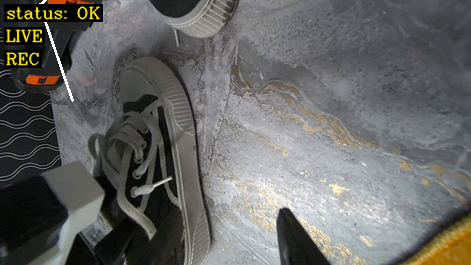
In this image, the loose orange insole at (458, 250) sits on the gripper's right.
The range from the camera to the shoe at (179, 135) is 21.4 centimeters.
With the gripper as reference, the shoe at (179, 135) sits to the left.
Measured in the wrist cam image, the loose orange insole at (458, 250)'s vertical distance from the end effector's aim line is 3.2 centimeters down.
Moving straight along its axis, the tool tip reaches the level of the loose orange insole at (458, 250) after 0.7 centimeters.
